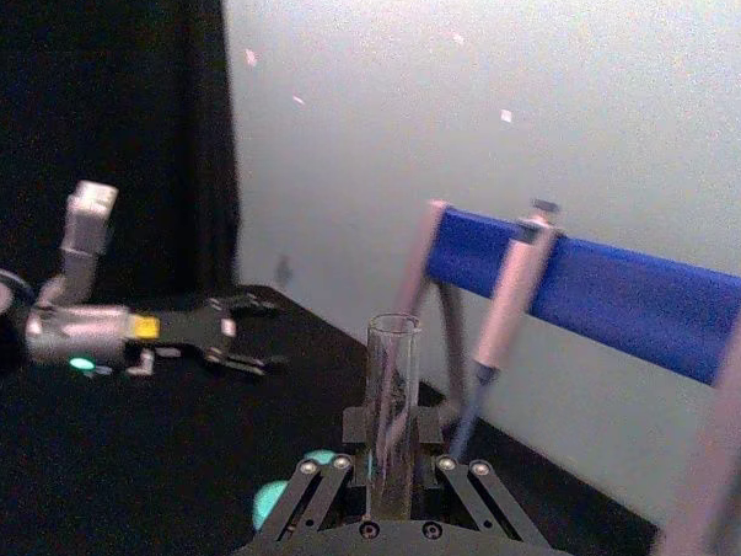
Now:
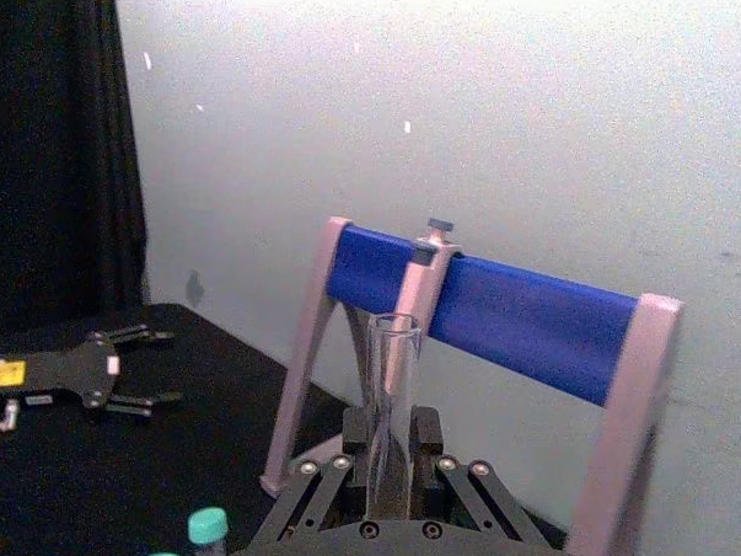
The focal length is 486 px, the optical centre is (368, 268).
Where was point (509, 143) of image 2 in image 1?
[612, 130]
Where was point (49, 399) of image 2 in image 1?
[178, 352]
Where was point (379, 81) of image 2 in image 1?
[478, 71]
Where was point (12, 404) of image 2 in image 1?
[147, 353]
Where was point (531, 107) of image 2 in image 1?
[638, 94]
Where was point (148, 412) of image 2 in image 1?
[260, 371]
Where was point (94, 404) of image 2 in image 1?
[215, 359]
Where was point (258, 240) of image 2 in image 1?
[348, 225]
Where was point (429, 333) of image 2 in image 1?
[528, 313]
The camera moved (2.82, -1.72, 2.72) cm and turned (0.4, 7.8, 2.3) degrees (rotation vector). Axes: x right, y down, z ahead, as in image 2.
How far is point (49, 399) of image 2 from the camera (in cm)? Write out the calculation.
Match in image 1: (178, 352)
Lens distortion: small
With the camera's turn undone = (178, 352) rotated by (-0.4, -7.8, -2.3) degrees = (101, 371)
Shift in x = 101 - 49 = 52 px
Pixels from centre = 101 - 368 = -267 px
Depth = (focal length * move right - pixels from centre * move ahead) / shift = (486 * 2.82 - (-267) * 2.72) / 52 = (1370.52 - (-726.24)) / 52 = 2096.76 / 52 = 40.3 cm
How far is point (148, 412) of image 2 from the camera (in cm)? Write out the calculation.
Match in image 1: (260, 371)
Lens distortion: small
With the camera's turn undone = (260, 371) rotated by (-0.4, -7.8, -2.3) degrees = (192, 385)
Shift in x = 192 - 148 = 44 px
Pixels from centre = 192 - 368 = -176 px
Depth = (focal length * move right - pixels from centre * move ahead) / shift = (486 * 2.82 - (-176) * 2.72) / 44 = (1370.52 - (-478.72)) / 44 = 1849.24 / 44 = 42.0 cm
